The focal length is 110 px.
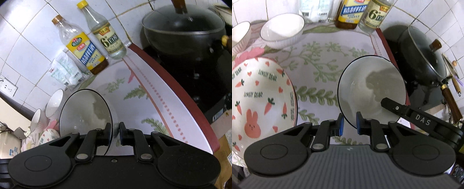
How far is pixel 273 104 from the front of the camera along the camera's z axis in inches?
6.35

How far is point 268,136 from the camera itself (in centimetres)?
13.5

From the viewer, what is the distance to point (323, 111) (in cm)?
22.9

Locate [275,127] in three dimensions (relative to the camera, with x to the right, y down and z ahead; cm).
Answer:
(-12.8, 6.4, 14.8)

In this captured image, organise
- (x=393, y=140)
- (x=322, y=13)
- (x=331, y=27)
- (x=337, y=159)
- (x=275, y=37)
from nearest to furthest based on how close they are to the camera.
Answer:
1. (x=337, y=159)
2. (x=393, y=140)
3. (x=275, y=37)
4. (x=322, y=13)
5. (x=331, y=27)

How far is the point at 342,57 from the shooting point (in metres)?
0.292

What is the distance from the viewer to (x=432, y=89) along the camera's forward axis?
482 mm

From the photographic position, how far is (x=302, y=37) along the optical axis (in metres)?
0.269

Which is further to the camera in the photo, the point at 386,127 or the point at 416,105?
the point at 416,105

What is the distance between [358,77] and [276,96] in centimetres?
15.7

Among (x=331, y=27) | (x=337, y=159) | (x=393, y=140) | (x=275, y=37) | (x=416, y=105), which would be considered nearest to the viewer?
(x=337, y=159)

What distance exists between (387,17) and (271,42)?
0.436 meters

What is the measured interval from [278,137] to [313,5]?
1.105 ft

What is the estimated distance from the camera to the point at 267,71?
0.548 feet

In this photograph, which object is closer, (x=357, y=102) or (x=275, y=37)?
(x=357, y=102)

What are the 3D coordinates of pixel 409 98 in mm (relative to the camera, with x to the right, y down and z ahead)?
(253, 33, 399)

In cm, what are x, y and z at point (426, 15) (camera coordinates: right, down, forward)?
(37.8, -36.8, 32.5)

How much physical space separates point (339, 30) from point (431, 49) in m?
0.364

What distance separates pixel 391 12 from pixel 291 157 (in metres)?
0.507

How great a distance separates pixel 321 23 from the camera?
1.002ft

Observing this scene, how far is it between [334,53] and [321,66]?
6.0cm

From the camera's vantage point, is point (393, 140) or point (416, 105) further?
point (416, 105)

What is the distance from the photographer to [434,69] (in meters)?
0.276
